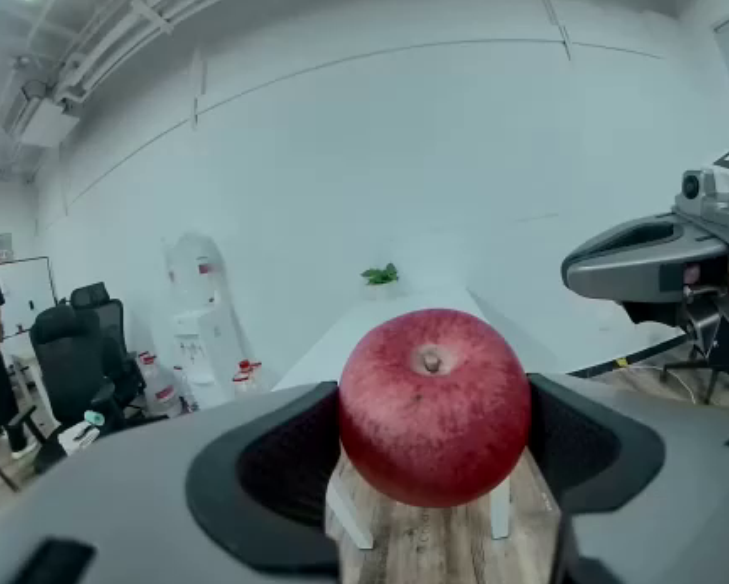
depth reading for the spot at x=388, y=44 = 1.07m
Euclidean distance the spot at x=233, y=54 to the spot at x=324, y=220 = 1.38m
the spot at x=333, y=267 distance to camera = 1.44m
lens-to-spot at x=324, y=220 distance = 1.39m
distance camera to the spot at x=552, y=164 = 1.02m
point-to-point distance the spot at x=552, y=164–the spot at x=333, y=267 = 1.36m
